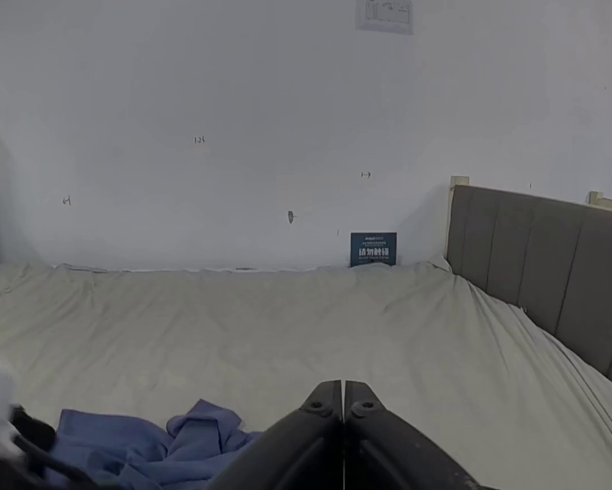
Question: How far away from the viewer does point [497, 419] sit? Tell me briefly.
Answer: Maybe 36 centimeters.

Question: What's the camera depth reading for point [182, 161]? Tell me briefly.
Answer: Its depth is about 111 centimeters.

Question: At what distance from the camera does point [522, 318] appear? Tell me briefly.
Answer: Maybe 57 centimeters.

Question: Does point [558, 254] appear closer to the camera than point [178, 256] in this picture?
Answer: Yes

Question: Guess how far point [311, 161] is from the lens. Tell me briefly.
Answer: The camera is 112 centimeters from point [311, 161].

